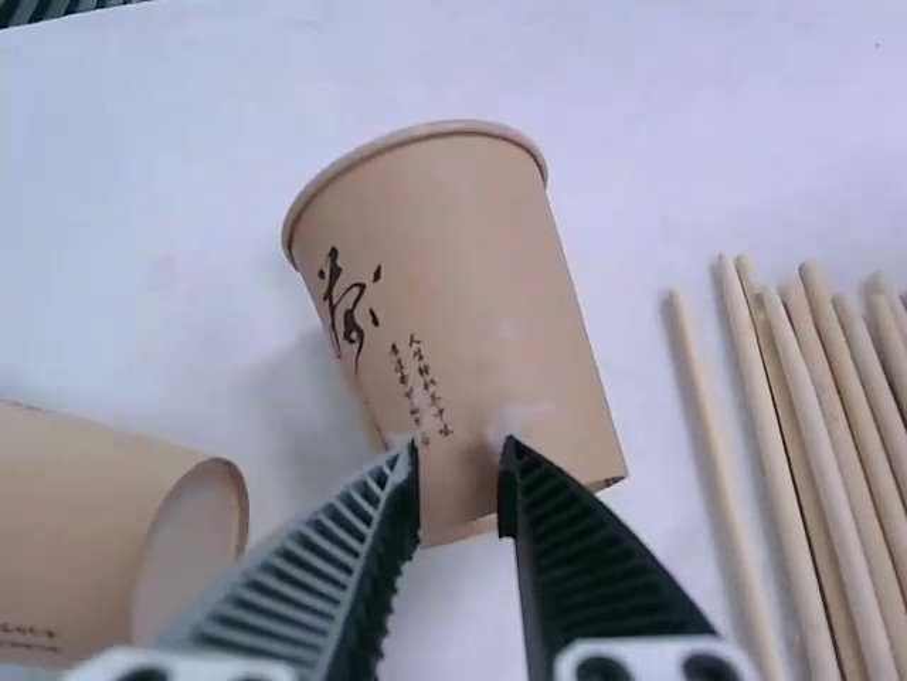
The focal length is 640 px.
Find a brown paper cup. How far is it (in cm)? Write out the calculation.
Pixel: (423, 244)
Opposite edges: (389, 134), (499, 446)
Span in pixels = sqrt((499 - 389)^2 + (446 - 134)^2) = 331 px
True span: about 7.6 cm
Depth = focal length * true span / span in pixels = 640 * 7.6 / 331 = 14.7 cm
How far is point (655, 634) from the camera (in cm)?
8.2
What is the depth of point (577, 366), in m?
0.15
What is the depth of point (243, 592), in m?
0.09
